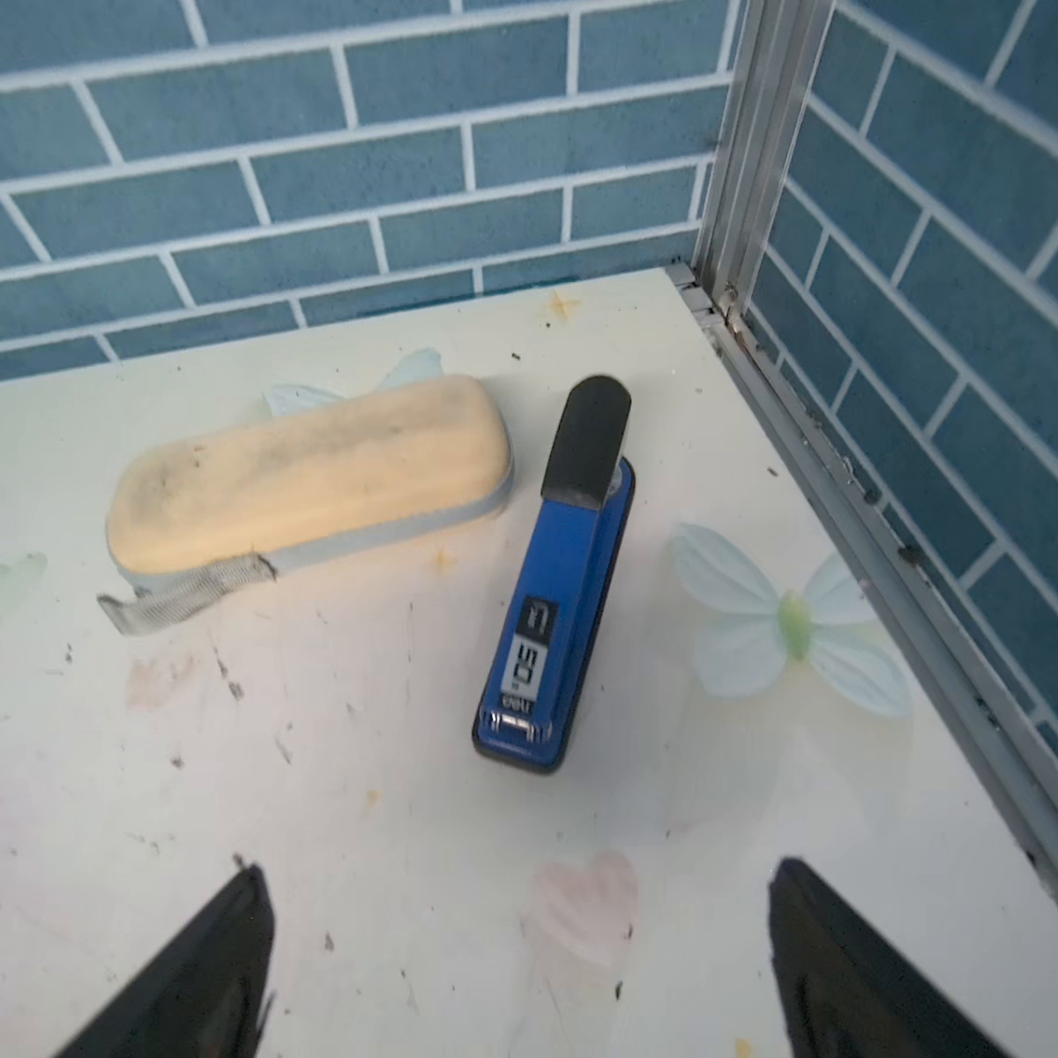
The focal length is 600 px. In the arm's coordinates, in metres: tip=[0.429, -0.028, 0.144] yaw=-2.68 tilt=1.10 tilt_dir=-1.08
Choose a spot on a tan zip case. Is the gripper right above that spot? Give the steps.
Tan zip case: at (310, 477)
Spot straight below the gripper: (526, 961)
Gap right in the image ≈ -0.093 m
Gap up in the image ≈ 0.165 m
Image right, in the arm's axes = (cos(yaw), sin(yaw)) = (cos(-2.68), sin(-2.68)) = (-0.895, -0.445)
Image up, in the arm's axes = (-sin(yaw), cos(yaw)) = (0.445, -0.895)
Move = gap right × image right + gap up × image up = -0.093 × (-0.895, -0.445) + 0.165 × (0.445, -0.895) = (0.157, -0.106) m
Target = tip + move = (0.429, -0.028) + (0.157, -0.106) = (0.586, -0.134) m
Length of the move = √(0.157² + (-0.106)²) = 0.189 m
Lined up (within 0.02 m)? 0.189 ≥ 0.02, so no
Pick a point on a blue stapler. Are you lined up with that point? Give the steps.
Blue stapler: at (566, 596)
Spot straight below the gripper: (526, 961)
Gap right in the image ≈ 0.017 m
Gap up in the image ≈ 0.109 m
Image right, in the arm's axes = (cos(yaw), sin(yaw)) = (cos(-2.68), sin(-2.68)) = (-0.895, -0.445)
Image up, in the arm's axes = (-sin(yaw), cos(yaw)) = (0.445, -0.895)
Move = gap right × image right + gap up × image up = 0.017 × (-0.895, -0.445) + 0.109 × (0.445, -0.895) = (0.033, -0.105) m
Target = tip + move = (0.429, -0.028) + (0.033, -0.105) = (0.462, -0.133) m
Length of the move = √(0.033² + (-0.105)²) = 0.110 m
Lined up (within 0.02 m)? 0.110 ≥ 0.02, so no
